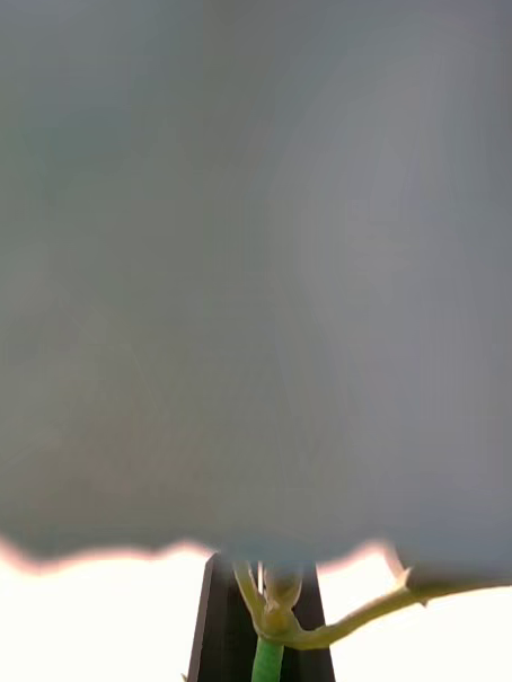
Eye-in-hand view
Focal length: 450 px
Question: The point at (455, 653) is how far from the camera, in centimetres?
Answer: 34.0cm

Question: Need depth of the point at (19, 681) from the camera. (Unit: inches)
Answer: 11.6in

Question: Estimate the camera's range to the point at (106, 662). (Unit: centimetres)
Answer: 30.8cm

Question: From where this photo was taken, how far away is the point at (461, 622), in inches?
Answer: 14.2in

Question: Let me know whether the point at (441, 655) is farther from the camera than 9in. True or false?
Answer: true

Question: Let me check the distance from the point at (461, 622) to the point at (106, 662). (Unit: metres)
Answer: 0.280m

